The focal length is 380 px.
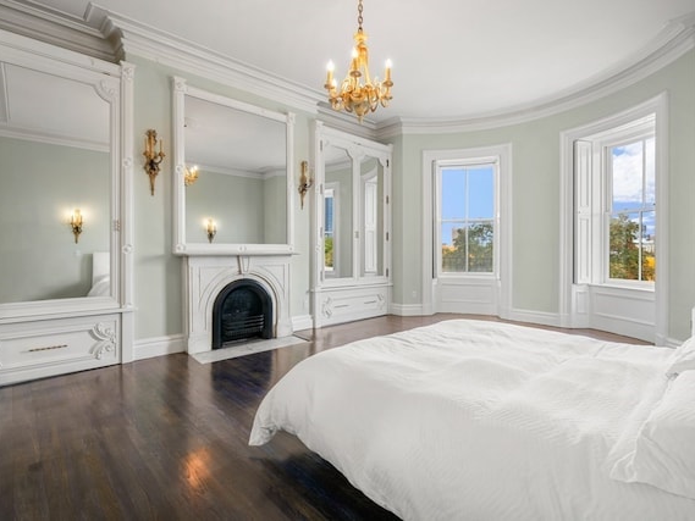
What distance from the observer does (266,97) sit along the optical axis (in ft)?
15.3

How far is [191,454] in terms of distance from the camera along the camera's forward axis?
6.63ft

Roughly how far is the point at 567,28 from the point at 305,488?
4.24m

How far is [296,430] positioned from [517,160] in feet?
16.8

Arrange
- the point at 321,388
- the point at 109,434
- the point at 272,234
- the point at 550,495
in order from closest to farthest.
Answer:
1. the point at 550,495
2. the point at 321,388
3. the point at 109,434
4. the point at 272,234

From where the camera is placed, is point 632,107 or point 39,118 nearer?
point 39,118

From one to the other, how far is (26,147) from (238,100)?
2034 mm

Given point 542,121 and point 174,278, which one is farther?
point 542,121

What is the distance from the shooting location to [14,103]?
3.11 m

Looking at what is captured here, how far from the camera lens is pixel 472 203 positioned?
610 cm

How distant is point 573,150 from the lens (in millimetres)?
4920

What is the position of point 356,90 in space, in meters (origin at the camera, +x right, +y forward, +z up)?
(0.06, 2.66, 1.18)

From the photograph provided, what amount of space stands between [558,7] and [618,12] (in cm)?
55

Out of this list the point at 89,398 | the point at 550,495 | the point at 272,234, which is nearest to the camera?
the point at 550,495

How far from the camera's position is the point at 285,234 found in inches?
189

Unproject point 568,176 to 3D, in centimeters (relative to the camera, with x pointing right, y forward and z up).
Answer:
(292, 495, 111)

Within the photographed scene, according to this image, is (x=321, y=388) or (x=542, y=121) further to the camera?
(x=542, y=121)

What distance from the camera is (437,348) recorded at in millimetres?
1998

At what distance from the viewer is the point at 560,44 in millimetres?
3732

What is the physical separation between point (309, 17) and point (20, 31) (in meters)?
2.40

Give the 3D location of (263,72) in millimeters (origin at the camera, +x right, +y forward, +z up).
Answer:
(-957, 4437, 2150)

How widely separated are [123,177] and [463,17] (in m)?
3.37

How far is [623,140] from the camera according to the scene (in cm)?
460
